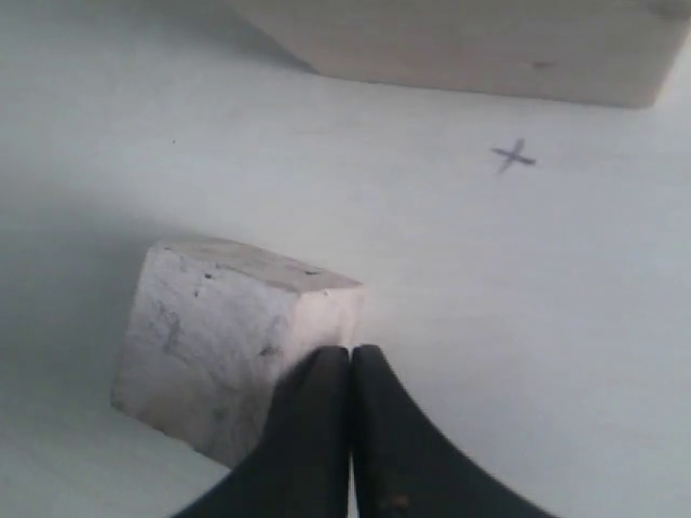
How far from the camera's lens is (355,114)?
145 mm

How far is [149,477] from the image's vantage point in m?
0.169

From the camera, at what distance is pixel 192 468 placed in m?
0.162

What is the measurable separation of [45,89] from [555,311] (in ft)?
0.600

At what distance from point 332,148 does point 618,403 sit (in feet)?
0.305

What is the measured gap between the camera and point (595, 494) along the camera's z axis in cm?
12.0

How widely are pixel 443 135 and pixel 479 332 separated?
0.164 ft

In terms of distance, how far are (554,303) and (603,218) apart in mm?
22

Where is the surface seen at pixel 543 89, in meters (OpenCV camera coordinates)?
(0.044, -0.033, 0.118)

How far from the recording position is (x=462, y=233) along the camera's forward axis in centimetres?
13.3

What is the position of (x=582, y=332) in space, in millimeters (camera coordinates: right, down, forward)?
(54, 22, 122)

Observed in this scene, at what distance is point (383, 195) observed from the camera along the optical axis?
0.141 m

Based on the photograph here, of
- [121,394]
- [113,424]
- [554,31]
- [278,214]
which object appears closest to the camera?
[554,31]

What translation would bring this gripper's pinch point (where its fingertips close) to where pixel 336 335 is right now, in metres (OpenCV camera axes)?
(-0.003, -0.011, 0.006)

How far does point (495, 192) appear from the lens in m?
0.130

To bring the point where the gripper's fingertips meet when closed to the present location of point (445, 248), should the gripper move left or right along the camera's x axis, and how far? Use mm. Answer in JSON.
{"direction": "right", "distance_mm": 24}

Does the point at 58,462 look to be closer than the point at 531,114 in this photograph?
No

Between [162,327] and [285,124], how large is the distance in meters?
0.069

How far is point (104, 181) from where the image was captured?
179mm

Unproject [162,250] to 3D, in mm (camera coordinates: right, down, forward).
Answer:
(-38, 3, 112)

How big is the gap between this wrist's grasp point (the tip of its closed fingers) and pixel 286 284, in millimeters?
30

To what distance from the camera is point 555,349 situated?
0.124 metres

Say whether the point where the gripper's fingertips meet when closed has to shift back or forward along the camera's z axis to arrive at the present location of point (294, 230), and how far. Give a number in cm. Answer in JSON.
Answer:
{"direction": "forward", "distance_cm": 3.1}

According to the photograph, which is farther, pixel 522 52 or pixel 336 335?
pixel 336 335

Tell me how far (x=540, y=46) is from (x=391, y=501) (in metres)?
0.077

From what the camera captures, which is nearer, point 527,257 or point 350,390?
point 350,390

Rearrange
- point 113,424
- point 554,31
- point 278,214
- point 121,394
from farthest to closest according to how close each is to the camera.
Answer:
point 113,424
point 278,214
point 121,394
point 554,31
